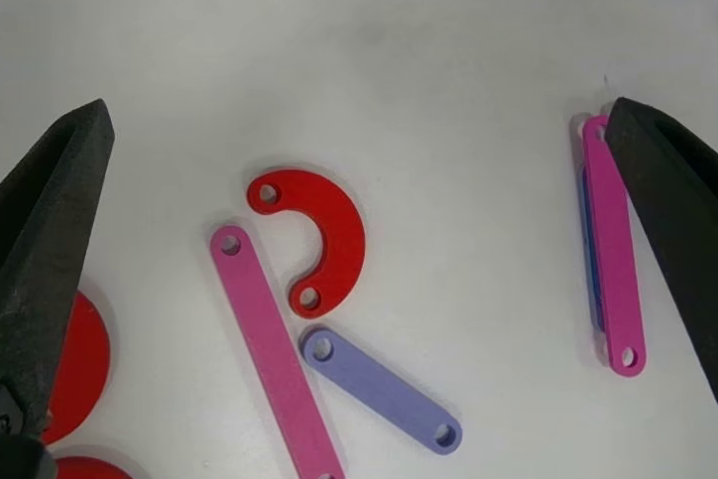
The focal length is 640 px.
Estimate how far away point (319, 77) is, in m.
0.31
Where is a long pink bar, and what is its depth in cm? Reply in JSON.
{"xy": [604, 186], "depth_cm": 32.4}
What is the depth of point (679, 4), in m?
0.36
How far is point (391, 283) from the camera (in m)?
0.30
